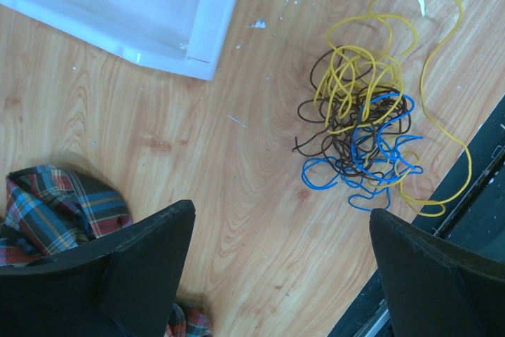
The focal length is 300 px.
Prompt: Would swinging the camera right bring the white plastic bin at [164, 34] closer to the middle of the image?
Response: no

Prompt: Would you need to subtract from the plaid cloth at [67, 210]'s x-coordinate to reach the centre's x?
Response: no

